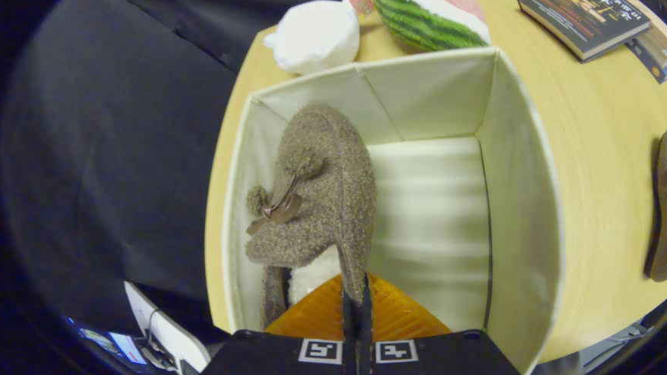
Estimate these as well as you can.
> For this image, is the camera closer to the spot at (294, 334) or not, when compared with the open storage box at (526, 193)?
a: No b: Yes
b
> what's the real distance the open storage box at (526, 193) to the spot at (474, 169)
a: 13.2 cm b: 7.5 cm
a
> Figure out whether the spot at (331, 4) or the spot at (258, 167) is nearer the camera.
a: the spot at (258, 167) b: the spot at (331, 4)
a
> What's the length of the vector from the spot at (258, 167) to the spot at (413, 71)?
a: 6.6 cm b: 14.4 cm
b
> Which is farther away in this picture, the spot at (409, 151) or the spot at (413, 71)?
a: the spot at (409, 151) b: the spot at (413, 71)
a
